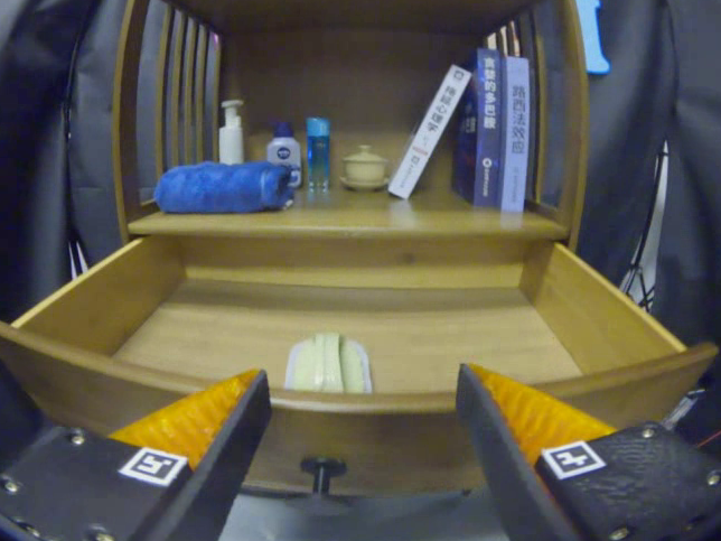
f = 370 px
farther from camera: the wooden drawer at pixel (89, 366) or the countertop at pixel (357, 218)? The countertop
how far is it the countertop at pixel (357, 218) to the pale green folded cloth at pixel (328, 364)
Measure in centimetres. 19.7 cm
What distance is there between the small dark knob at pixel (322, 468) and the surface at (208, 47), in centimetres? 75.8 cm
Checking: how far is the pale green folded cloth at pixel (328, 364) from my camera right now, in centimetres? 31.6 cm
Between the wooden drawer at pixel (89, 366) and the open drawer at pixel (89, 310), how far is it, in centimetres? 17.2 cm
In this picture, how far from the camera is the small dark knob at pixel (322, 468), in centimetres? 18.1 cm
